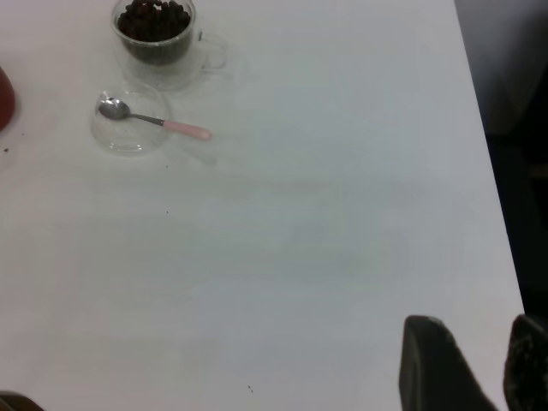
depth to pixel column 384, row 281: 48.8cm.
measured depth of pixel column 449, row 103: 59.1cm.
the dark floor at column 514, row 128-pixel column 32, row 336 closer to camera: Pixel column 32, row 336.
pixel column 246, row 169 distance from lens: 53.9cm.
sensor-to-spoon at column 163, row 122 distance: 55.9cm.
